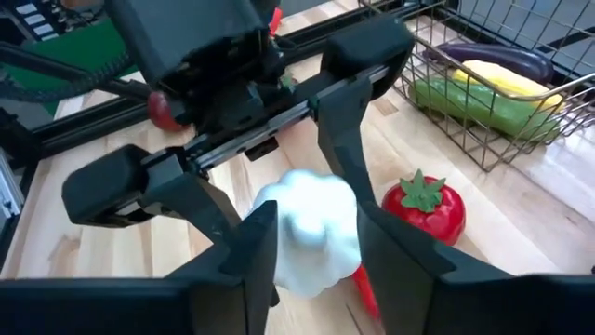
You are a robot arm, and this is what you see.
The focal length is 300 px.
(1) The gripper tips — how far from the tomato located at <425, 207> (metres)? Number only.
Solution: 0.164
